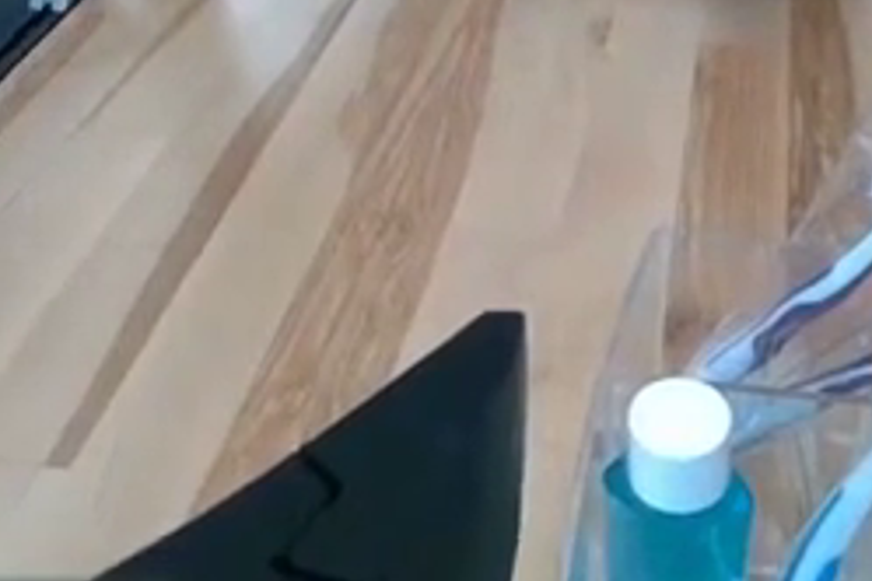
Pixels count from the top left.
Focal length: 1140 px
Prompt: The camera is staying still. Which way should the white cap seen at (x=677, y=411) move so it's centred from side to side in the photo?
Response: left

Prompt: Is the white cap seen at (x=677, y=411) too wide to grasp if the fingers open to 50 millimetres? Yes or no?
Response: no

